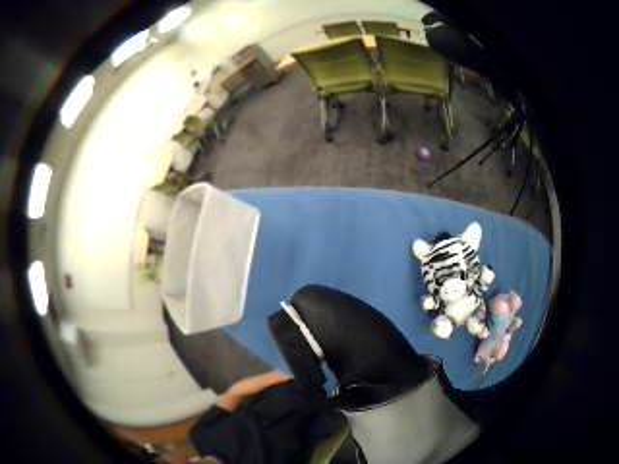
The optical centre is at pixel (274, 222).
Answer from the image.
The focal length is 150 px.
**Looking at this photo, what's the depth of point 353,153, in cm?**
It's 113.3 cm away.

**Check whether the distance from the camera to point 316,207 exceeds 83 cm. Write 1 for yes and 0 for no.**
0

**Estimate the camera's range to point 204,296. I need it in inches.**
11.6 in, roughly.

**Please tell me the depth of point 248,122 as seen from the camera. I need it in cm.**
Maybe 219.3 cm.

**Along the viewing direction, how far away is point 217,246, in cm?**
Point 217,246 sits about 32.4 cm away.

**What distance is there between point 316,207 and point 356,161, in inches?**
Roughly 42.2 in.

